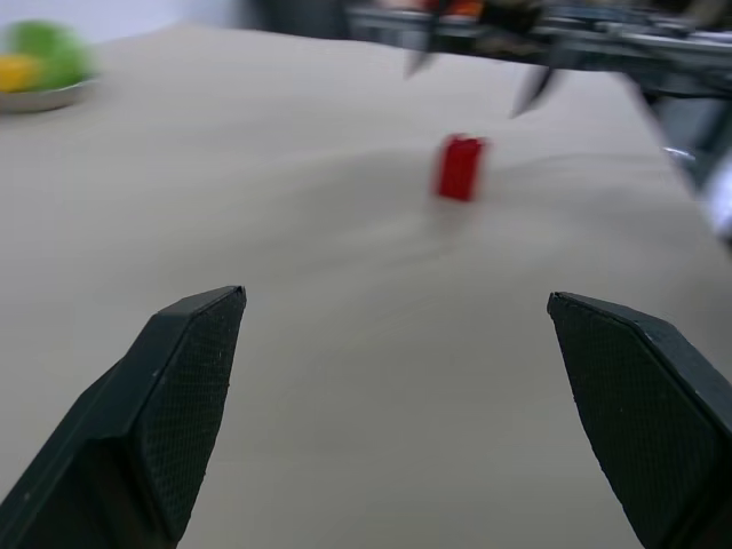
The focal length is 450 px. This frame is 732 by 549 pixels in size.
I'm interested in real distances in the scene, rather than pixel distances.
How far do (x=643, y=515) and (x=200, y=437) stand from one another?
70 mm

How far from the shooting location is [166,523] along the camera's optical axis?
0.209ft

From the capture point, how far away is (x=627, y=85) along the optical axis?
0.70 metres

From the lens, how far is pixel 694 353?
0.07 meters

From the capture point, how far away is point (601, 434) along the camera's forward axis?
0.08 metres

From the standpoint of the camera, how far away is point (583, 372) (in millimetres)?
86

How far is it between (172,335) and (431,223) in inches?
10.11

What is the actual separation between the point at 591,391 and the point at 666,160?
44.3 centimetres

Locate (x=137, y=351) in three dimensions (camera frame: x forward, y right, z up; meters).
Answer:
(0.067, -0.034, -0.011)

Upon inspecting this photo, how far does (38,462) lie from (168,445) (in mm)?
15

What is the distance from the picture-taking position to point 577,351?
0.09m

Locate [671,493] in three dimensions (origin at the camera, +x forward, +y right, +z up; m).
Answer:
(0.062, 0.043, -0.030)

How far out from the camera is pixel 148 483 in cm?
5.9

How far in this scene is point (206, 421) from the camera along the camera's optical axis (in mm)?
77

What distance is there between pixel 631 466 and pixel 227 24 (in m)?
0.99

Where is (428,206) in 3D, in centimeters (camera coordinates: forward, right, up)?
(32.9, 4.5, 5.1)

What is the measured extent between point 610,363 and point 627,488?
0.79 inches

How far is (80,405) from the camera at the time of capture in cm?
6.0
